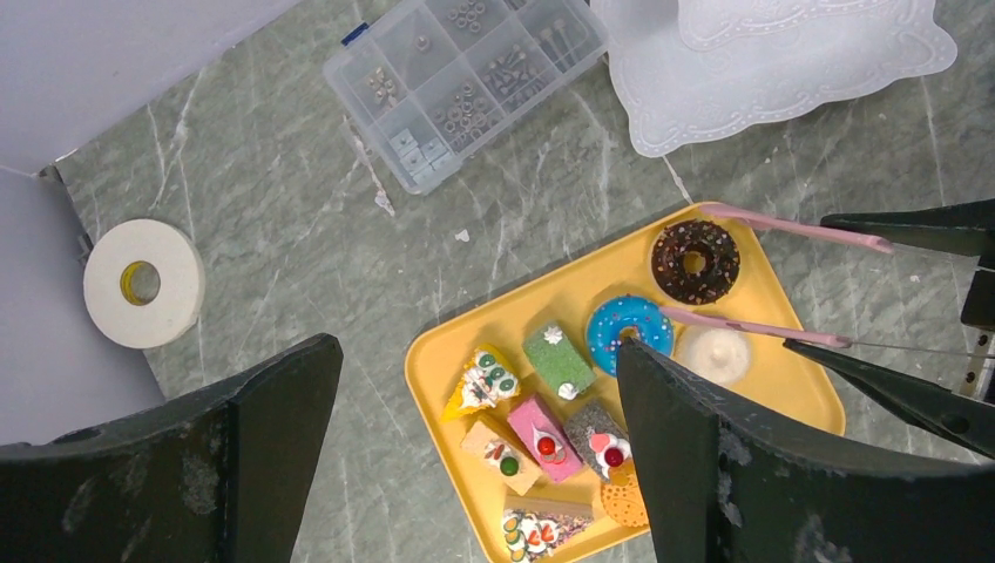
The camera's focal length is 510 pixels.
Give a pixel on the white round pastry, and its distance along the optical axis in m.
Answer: [713, 352], 0.386 m
